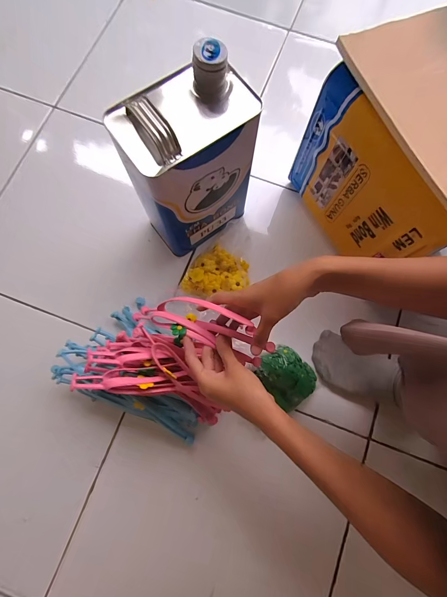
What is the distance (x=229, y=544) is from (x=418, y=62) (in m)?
0.71

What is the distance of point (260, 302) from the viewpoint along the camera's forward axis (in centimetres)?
31.4

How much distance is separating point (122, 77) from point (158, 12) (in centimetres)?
25.7

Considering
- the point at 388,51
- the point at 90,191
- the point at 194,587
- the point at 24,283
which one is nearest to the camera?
the point at 388,51

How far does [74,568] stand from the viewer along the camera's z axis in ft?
1.42

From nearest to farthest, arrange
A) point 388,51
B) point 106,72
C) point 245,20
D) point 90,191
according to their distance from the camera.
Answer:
point 388,51
point 90,191
point 245,20
point 106,72

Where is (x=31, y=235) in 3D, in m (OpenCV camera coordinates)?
(-0.373, -0.122, 0.556)

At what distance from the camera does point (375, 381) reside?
45.5 cm

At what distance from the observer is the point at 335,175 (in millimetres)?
432

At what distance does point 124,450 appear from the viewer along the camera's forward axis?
0.47m

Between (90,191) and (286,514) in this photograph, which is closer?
(286,514)

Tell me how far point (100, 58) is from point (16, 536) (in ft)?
3.81

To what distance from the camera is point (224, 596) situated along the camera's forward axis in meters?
0.44

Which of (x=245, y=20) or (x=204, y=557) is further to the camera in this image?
(x=245, y=20)

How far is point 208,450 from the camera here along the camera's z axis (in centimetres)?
46.4

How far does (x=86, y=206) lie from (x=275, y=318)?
0.49 meters

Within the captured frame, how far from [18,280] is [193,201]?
370 millimetres

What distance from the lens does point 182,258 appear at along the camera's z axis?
1.757 feet

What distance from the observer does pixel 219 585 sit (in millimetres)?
442

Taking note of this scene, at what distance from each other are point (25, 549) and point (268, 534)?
1.219ft

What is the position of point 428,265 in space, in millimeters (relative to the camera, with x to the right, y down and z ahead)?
(194, -31, 272)

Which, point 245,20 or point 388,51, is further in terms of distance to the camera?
point 245,20

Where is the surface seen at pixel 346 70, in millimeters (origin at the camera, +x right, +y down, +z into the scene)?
(148, -274, 344)
